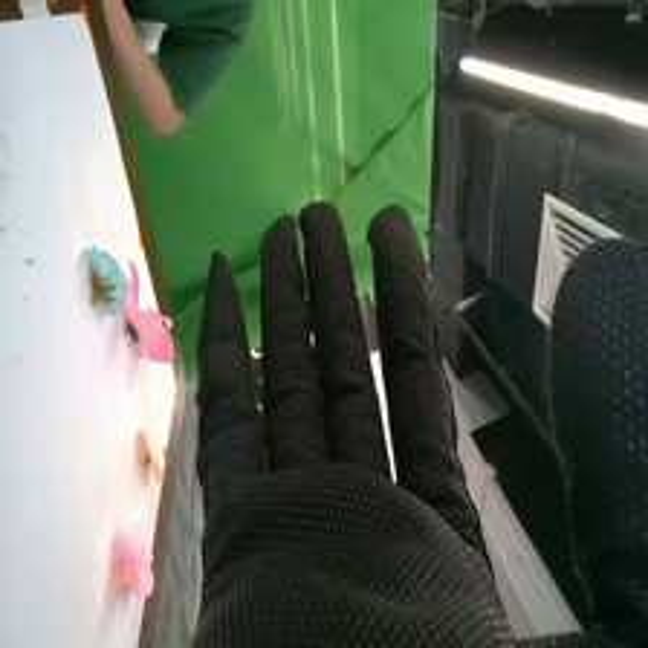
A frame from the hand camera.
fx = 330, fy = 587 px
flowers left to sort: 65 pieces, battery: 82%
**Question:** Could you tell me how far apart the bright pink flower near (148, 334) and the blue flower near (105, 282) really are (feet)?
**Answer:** 0.2

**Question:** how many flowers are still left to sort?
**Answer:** 65 pieces

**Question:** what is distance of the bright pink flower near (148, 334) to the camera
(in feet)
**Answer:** 1.2

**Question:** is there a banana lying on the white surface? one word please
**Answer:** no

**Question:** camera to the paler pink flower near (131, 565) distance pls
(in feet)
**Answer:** 1.0

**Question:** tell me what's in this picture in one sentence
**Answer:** a black textured hand with its fingers stretched out is in front of a green backdrop, with a few small flowers on a white surface to the left and part of a person's arm at the top.

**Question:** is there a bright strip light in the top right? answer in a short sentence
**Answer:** yes, a long white light runs across the top right.

